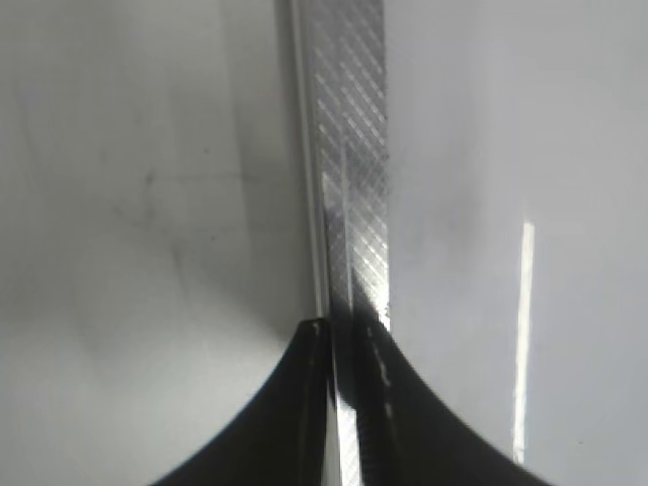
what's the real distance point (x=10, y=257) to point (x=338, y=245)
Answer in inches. 2.6 in.
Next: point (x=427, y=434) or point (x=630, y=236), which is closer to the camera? Point (x=427, y=434).
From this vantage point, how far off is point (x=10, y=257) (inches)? 4.0 in.
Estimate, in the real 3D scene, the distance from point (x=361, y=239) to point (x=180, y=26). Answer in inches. 2.2 in.
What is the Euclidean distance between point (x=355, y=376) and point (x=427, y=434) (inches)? 1.6 in.
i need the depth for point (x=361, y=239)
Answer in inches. 4.2 in.
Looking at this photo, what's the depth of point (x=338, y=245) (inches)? 4.2 in.
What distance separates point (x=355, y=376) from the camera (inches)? 4.4 in.
